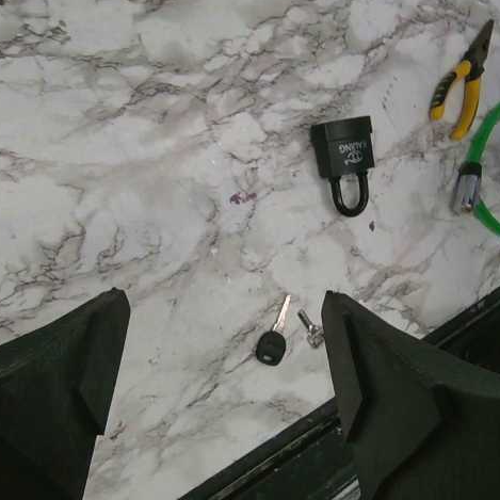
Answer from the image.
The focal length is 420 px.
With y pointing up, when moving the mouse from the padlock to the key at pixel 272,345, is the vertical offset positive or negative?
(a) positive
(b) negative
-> b
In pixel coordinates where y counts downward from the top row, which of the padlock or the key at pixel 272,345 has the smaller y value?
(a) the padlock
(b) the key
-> a
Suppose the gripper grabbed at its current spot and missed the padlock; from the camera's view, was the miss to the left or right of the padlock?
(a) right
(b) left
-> b
